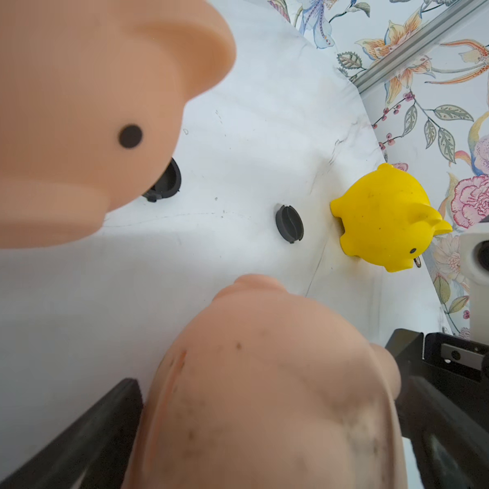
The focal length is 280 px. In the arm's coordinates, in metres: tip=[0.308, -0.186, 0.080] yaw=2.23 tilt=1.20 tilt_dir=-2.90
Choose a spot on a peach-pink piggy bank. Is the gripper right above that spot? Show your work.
Peach-pink piggy bank: at (38, 94)
Where the gripper would land: (170, 402)
Gap right in the image ≈ -0.088 m
Gap up in the image ≈ 0.049 m
Image right, in the arm's axes = (cos(yaw), sin(yaw)) = (cos(2.23), sin(2.23)) = (-0.612, 0.790)
Image up, in the arm's axes = (-sin(yaw), cos(yaw)) = (-0.790, -0.612)
Move = gap right × image right + gap up × image up = -0.088 × (-0.612, 0.790) + 0.049 × (-0.790, -0.612) = (0.015, -0.100) m
New position = tip + move = (0.308, -0.186) + (0.015, -0.100) = (0.323, -0.286) m
Length of the move = √(0.015² + (-0.100)²) = 0.101 m
Lined up (within 0.02 m)? 0.101 ≥ 0.02, so no
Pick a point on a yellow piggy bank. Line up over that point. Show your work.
Yellow piggy bank: at (393, 222)
Where the gripper would land: (170, 402)
Gap right in the image ≈ 0.187 m
Gap up in the image ≈ 0.163 m
Image right, in the arm's axes = (cos(yaw), sin(yaw)) = (cos(2.23), sin(2.23)) = (-0.612, 0.790)
Image up, in the arm's axes = (-sin(yaw), cos(yaw)) = (-0.790, -0.612)
Move = gap right × image right + gap up × image up = 0.187 × (-0.612, 0.790) + 0.163 × (-0.790, -0.612) = (-0.243, 0.048) m
New position = tip + move = (0.308, -0.186) + (-0.243, 0.048) = (0.065, -0.138) m
Length of the move = √((-0.243)² + 0.048²) = 0.248 m
Lined up already (within 0.02 m)? 0.248 ≥ 0.02, so no
